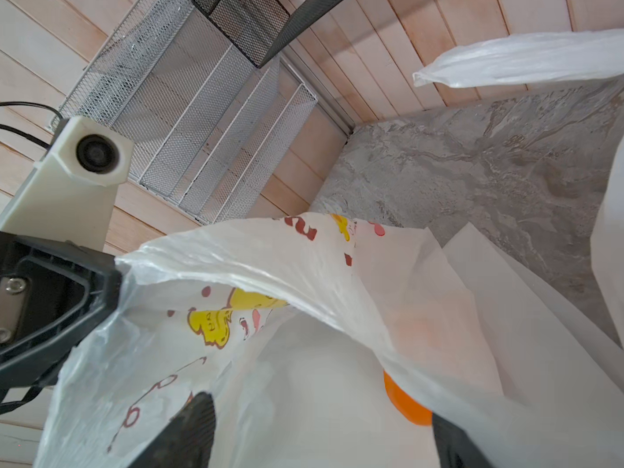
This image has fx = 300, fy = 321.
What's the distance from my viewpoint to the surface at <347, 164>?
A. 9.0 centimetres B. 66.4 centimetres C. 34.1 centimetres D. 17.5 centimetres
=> B
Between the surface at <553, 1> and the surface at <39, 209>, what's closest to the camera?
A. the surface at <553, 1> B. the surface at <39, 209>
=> B
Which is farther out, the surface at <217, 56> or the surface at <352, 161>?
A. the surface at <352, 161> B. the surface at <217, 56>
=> A
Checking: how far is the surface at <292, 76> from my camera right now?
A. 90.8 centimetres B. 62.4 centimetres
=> B
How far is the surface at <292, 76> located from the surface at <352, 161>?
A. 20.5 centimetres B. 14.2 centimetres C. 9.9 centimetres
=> A
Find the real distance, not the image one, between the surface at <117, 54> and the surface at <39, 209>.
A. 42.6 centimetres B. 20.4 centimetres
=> A
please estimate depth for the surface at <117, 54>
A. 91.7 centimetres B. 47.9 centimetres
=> B
